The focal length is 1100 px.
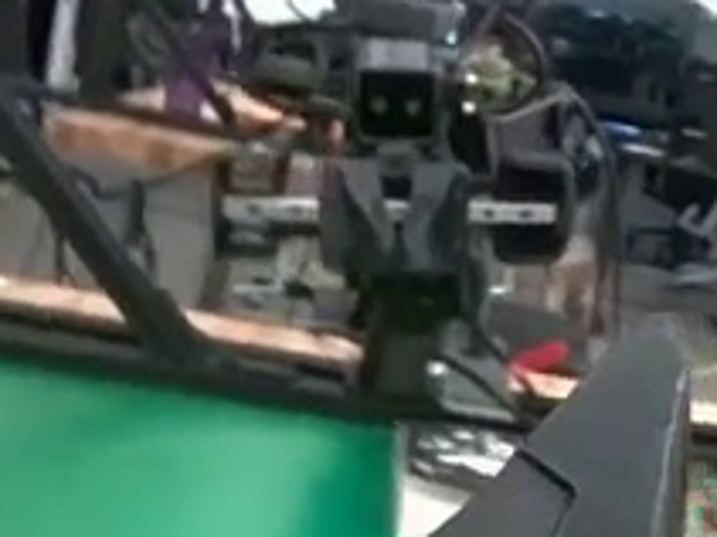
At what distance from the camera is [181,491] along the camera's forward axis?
631mm

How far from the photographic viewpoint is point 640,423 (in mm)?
80

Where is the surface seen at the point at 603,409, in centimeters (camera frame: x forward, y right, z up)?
(8.3, 1.8, -1.1)

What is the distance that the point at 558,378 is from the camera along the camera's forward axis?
0.84 metres

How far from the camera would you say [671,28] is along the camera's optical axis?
4724mm

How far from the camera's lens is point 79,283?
90.0cm

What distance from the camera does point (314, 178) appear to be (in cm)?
61.4

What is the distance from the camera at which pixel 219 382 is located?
0.78 meters

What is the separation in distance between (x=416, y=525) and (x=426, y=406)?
169 millimetres

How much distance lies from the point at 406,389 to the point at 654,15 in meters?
4.32

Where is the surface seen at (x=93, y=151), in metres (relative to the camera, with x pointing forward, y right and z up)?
(1.871, -0.394, 0.186)

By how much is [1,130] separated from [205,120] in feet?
4.20

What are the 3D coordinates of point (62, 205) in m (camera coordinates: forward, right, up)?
(0.770, -0.179, 0.042)

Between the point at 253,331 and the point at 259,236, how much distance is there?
25.9 centimetres

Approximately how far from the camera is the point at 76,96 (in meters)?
1.94

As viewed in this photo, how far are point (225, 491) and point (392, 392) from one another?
16.3 centimetres

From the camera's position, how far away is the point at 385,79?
0.60m

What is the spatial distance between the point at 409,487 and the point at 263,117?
1438 millimetres
